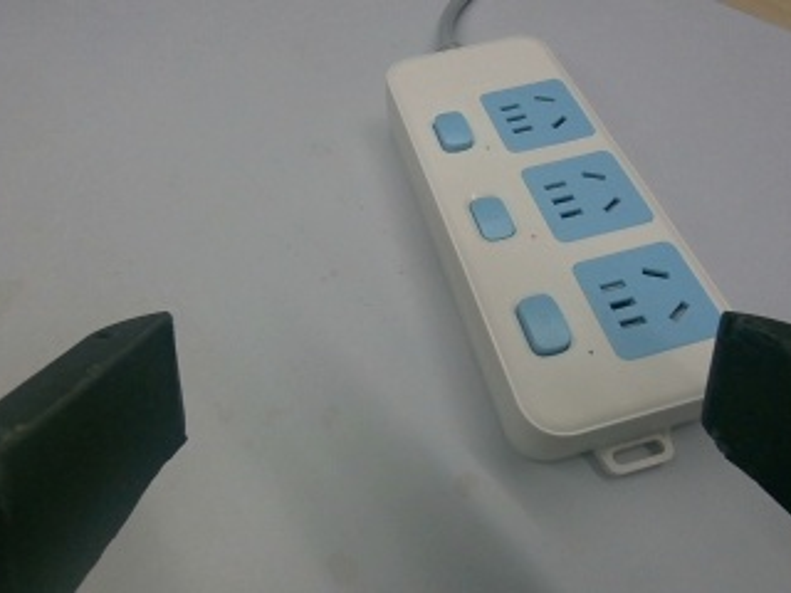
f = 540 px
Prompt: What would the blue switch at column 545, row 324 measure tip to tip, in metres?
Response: 0.018 m

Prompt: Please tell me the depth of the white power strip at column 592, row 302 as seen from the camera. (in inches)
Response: 6.2 in

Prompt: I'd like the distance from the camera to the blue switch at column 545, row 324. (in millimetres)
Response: 153 mm

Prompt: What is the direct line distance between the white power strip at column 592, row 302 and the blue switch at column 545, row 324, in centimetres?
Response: 1.7 cm

